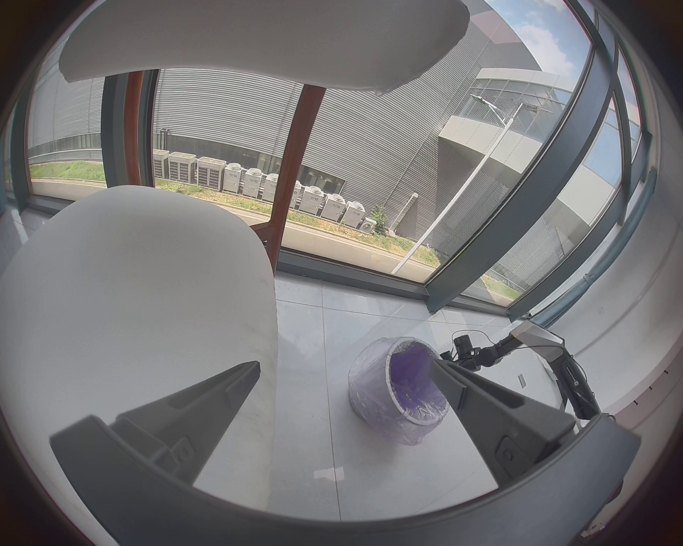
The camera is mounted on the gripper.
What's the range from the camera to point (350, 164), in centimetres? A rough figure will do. ~54 centimetres
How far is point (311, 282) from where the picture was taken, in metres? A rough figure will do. ~0.75 metres
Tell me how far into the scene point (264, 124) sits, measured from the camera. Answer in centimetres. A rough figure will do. ~41 centimetres
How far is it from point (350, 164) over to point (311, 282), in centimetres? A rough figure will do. ~46 centimetres
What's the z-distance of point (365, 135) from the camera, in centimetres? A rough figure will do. ~47 centimetres
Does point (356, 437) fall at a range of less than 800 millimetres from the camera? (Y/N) Y
